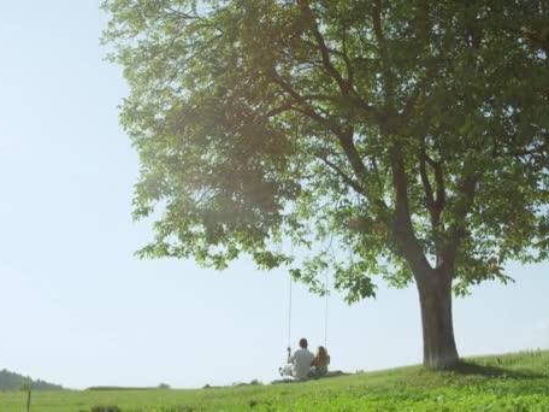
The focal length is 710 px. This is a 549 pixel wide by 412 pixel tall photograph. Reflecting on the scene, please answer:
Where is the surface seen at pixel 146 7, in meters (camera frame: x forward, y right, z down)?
(26.21, -4.70, -7.26)

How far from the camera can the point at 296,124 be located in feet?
88.1

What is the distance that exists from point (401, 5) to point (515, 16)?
3.59 meters

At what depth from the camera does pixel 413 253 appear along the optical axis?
2436cm

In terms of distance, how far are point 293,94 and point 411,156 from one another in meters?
4.79

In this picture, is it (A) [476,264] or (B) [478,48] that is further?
(A) [476,264]

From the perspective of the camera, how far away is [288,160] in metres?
25.9

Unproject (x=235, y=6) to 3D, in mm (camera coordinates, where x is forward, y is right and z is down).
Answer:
(23490, -1289, -6569)

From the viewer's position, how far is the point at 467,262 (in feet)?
84.5

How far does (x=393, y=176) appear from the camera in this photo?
25967mm

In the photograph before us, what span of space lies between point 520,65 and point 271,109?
8.94 meters

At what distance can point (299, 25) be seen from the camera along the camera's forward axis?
79.0 ft

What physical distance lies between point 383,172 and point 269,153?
4284 millimetres

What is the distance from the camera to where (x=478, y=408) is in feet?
39.2

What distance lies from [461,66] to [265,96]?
7.28m

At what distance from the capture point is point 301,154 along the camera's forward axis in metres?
27.1

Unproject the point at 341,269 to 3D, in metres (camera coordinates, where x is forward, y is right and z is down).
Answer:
(24.98, 2.35, 2.22)

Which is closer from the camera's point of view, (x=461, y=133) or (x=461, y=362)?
(x=461, y=133)

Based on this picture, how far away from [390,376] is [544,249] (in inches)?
301

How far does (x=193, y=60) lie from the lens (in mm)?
25372
